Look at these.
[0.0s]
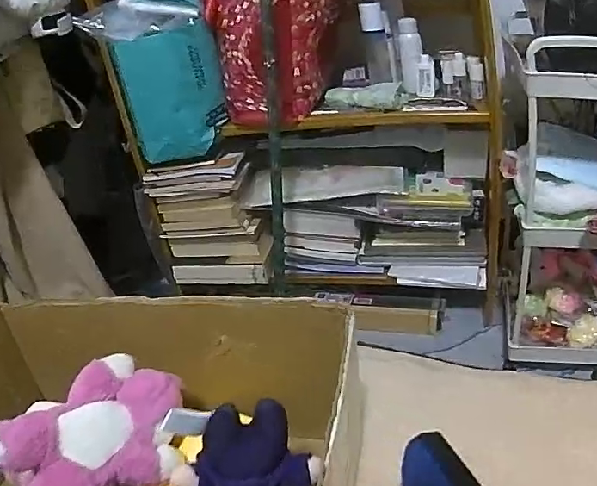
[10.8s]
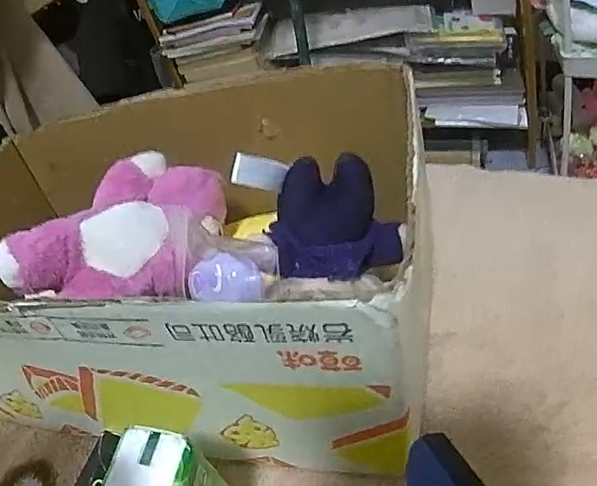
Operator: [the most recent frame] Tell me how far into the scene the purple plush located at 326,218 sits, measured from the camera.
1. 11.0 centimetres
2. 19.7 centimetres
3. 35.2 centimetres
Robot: 2. 19.7 centimetres
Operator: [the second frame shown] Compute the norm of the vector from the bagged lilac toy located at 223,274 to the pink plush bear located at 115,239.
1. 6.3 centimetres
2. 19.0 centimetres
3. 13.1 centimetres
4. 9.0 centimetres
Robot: 1. 6.3 centimetres
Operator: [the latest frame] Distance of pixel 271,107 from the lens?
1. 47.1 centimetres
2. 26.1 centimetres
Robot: 2. 26.1 centimetres
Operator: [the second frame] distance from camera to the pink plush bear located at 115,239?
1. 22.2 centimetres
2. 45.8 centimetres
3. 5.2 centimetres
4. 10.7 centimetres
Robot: 1. 22.2 centimetres
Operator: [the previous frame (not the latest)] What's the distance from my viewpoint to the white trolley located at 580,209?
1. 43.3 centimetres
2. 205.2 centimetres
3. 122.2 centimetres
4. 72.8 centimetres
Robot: 4. 72.8 centimetres
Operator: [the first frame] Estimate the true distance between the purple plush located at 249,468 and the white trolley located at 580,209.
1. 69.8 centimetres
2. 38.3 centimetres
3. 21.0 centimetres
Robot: 1. 69.8 centimetres
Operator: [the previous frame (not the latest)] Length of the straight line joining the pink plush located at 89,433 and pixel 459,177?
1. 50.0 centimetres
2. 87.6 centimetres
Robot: 2. 87.6 centimetres
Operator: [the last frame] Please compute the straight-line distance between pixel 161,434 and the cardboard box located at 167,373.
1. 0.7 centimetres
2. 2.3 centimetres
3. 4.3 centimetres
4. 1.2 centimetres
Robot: 2. 2.3 centimetres
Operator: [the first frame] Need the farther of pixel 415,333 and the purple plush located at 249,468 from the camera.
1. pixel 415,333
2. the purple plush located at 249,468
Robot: 1. pixel 415,333
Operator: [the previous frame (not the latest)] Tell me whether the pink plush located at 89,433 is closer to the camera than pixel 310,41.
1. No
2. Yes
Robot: 2. Yes
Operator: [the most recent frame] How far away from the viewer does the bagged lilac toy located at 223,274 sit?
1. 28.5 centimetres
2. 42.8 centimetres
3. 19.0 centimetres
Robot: 3. 19.0 centimetres
